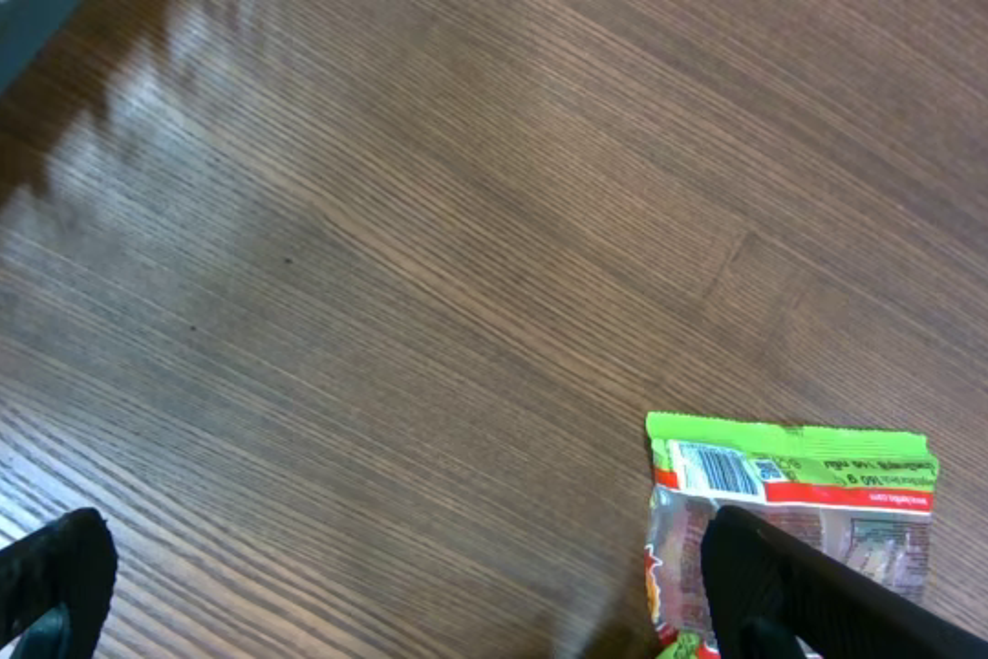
> How far forward of the tool tip is the green snack bag at (835,482), along the tool axis?
About 13.7 cm.
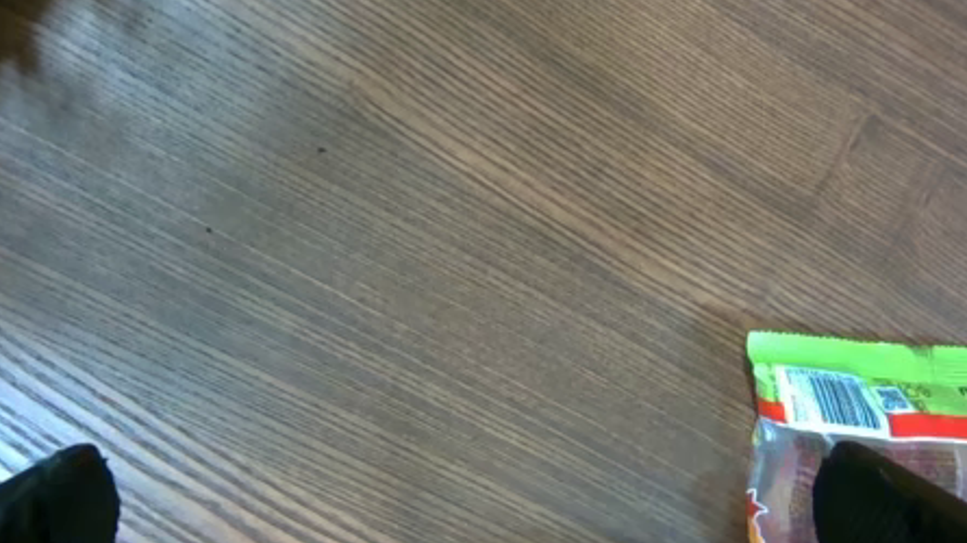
> How far forward of the tool tip is the barcode label at (826,398), along the tool axis?
About 13.2 cm.
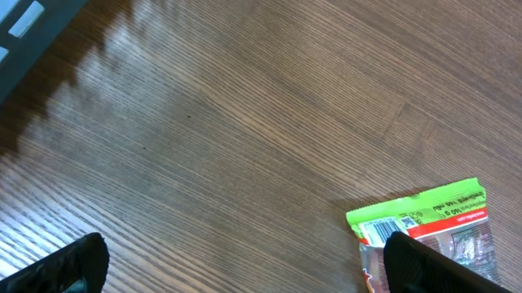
> How far forward of the tool tip is the green snack bag at (440,216), along the tool axis?
About 13.8 cm.
